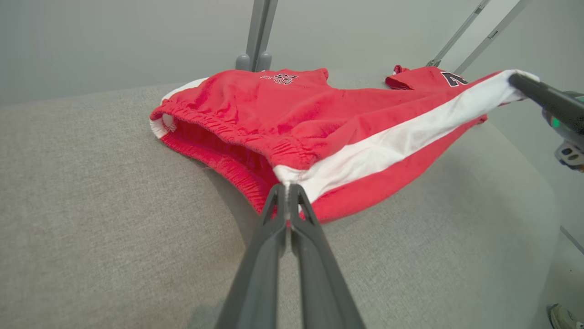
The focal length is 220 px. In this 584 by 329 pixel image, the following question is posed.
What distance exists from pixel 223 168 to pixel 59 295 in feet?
0.45

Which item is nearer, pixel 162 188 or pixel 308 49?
pixel 162 188

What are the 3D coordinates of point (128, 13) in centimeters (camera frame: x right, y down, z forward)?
(-30.3, -29.7, 39.9)

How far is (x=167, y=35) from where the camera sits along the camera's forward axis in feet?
1.52

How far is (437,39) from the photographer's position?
98.6 cm

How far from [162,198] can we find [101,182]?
0.05m

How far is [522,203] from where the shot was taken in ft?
1.21

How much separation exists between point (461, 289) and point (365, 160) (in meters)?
0.19

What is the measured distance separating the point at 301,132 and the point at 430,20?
3.412ft

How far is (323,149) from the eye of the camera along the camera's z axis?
6.11 inches

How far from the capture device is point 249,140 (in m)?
0.16

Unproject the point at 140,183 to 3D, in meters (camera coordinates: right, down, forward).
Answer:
(-0.131, 0.008, 0.191)

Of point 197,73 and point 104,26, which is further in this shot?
point 197,73

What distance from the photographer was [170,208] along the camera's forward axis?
0.609 feet

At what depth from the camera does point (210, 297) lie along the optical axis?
159 millimetres

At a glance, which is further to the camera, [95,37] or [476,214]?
[95,37]

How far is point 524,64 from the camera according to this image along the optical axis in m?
0.83

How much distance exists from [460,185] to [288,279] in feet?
0.97

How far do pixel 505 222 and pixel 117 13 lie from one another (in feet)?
2.41

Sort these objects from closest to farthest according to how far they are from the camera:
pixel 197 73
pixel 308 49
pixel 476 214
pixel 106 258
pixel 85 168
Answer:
1. pixel 106 258
2. pixel 85 168
3. pixel 476 214
4. pixel 197 73
5. pixel 308 49

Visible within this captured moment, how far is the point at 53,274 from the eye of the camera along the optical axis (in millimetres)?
140

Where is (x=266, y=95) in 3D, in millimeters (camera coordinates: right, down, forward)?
(-25, -77, 220)

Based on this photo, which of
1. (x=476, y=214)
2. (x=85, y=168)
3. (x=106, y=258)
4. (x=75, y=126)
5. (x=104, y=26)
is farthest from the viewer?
(x=104, y=26)
